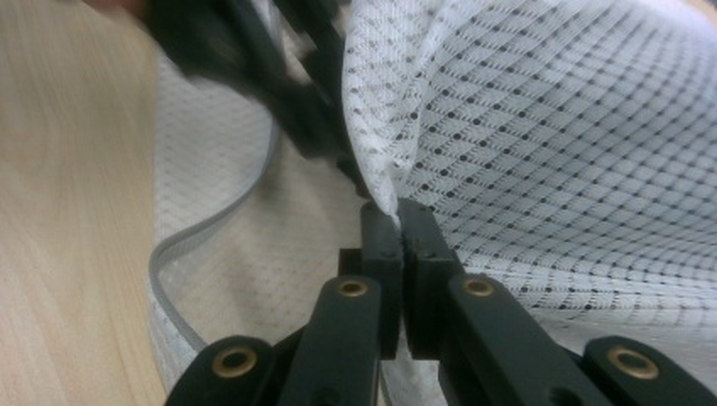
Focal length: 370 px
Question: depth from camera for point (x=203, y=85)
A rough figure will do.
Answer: 21 centimeters

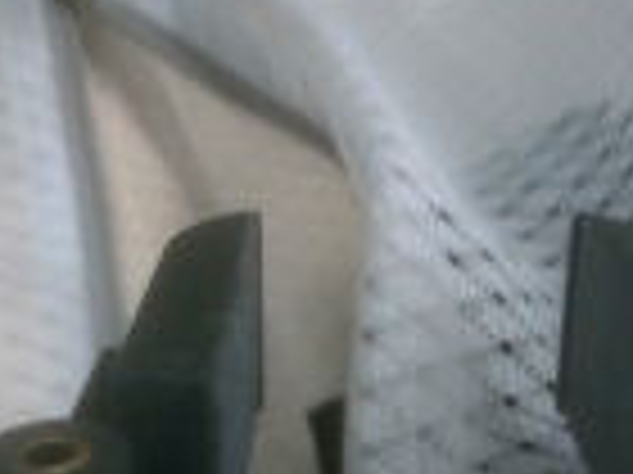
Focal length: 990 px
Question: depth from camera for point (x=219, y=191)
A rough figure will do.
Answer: 20 centimeters

